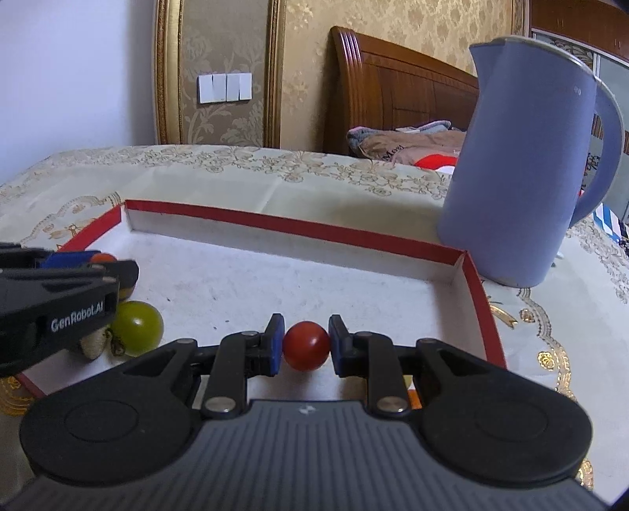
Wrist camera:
nearer item, point (x=381, y=6) vs point (x=93, y=80):
point (x=93, y=80)
depth at point (x=236, y=68):
30.3 inches
point (x=372, y=207) camera depth:
13.5 inches
